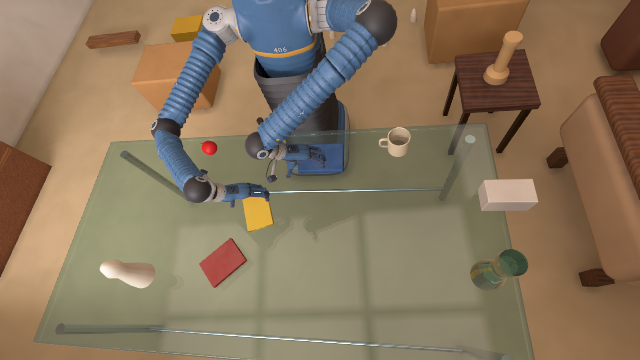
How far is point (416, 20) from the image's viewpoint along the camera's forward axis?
2.665m

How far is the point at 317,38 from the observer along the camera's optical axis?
1.451m

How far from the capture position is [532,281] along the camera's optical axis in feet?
5.581

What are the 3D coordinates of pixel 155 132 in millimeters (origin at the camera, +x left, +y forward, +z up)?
(675, 1281, 195)

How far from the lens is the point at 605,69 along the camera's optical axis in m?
2.168

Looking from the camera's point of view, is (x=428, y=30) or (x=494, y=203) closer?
(x=494, y=203)

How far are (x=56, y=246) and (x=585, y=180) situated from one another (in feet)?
11.002

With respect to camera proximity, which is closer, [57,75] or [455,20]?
[455,20]

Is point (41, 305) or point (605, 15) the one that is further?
point (605, 15)

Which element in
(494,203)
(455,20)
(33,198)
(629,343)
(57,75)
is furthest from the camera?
(57,75)

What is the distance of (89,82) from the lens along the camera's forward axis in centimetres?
307.3

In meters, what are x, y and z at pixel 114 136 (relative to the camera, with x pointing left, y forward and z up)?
(1.780, 2.704, 0.377)

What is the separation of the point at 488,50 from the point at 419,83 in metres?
0.529

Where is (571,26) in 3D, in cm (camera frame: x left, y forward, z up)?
(-191.0, 237.1, 116.6)

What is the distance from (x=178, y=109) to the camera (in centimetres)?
131.2

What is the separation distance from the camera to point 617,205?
1265mm

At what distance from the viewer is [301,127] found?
1.744m

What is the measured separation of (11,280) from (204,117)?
1.821m

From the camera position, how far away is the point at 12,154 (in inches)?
94.08

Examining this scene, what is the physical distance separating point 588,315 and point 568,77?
1.577m

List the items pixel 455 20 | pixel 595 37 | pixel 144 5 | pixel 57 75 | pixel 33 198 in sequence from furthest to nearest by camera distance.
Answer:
1. pixel 144 5
2. pixel 57 75
3. pixel 33 198
4. pixel 595 37
5. pixel 455 20

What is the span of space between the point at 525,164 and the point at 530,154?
0.273 ft

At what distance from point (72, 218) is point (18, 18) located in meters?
2.084
